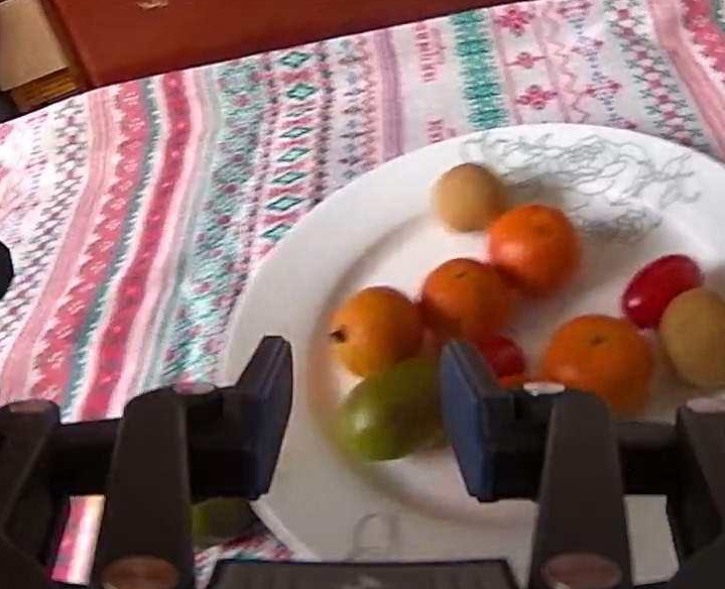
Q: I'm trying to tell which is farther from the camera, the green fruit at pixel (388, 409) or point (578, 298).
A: Point (578, 298).
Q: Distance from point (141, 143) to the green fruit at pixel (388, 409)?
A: 252mm.
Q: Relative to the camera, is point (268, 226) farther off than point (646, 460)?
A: Yes.
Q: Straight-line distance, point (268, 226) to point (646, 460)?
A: 249mm.
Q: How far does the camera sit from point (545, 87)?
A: 348mm.
